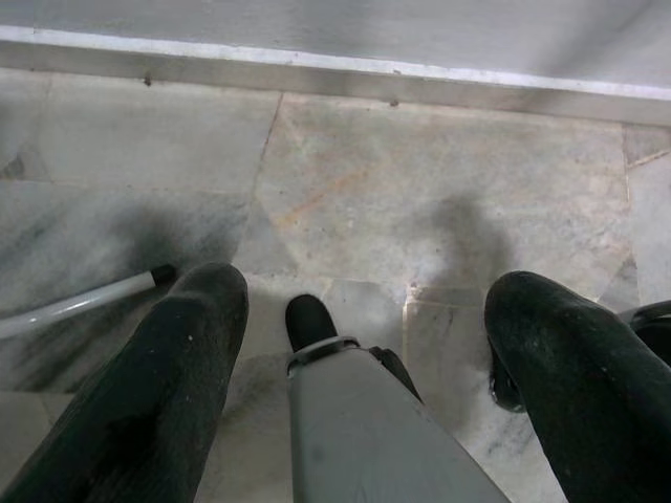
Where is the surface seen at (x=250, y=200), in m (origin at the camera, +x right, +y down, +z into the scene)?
(-0.141, -0.078, 0.652)

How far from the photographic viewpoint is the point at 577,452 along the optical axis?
2.75 inches

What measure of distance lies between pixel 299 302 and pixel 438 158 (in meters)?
0.314

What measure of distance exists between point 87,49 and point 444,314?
64.3 cm

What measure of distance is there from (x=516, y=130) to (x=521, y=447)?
0.499m

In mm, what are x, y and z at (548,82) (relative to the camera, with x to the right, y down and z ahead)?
(294, -241, 600)

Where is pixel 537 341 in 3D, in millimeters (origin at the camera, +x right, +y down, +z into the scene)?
(37, 17, 81)

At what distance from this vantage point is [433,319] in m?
0.656

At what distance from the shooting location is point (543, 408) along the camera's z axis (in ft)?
0.263

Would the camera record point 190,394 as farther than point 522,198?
No

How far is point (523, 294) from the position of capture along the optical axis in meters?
0.087

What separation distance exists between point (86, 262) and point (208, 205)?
20.2cm

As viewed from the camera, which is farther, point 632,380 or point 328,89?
point 328,89

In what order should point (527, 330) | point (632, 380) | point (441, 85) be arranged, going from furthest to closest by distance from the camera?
point (441, 85) → point (527, 330) → point (632, 380)

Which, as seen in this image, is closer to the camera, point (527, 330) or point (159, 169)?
point (527, 330)

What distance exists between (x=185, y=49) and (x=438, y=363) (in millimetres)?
582

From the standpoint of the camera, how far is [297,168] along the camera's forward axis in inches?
25.95

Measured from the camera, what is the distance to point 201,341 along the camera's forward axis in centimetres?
7.0

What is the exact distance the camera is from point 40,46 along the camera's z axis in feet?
1.925

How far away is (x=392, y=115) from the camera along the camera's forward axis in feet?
2.209

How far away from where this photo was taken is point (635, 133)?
0.695 m

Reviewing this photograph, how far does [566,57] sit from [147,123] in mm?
603

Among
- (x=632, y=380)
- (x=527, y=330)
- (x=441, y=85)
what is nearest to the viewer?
(x=632, y=380)
